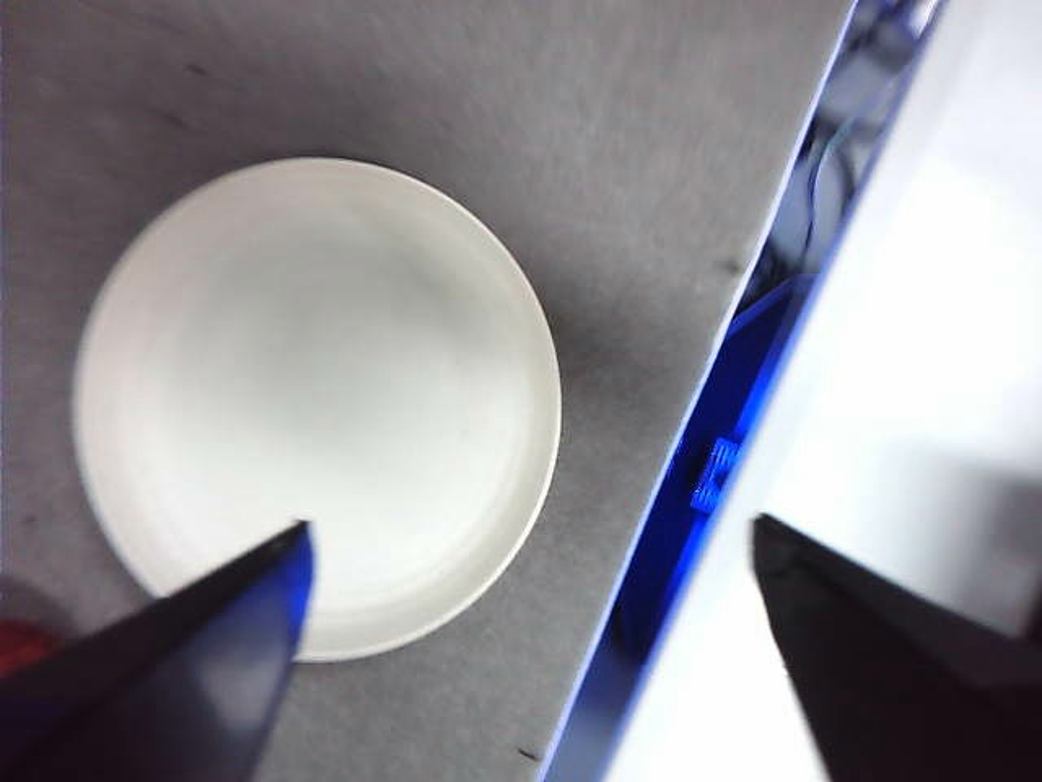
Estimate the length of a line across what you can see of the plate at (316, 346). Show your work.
Real size ≈ 20.0 cm
Opposite edges: (95, 303), (542, 499)
Size in pixels = √((542 − 95)² + (499 − 303)²) = 488 px
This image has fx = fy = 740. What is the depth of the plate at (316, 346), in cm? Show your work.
Depth = focal length × real size ÷ size in pixels = 740 × 20.0 ÷ 488 = 30.3 cm
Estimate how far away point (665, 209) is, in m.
0.299
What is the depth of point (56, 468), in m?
0.334
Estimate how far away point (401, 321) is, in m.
0.305
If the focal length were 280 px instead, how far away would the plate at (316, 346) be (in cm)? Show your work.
Depth = focal length × real size ÷ size in pixels = 280 × 20.0 ÷ 488 = 11.5 cm
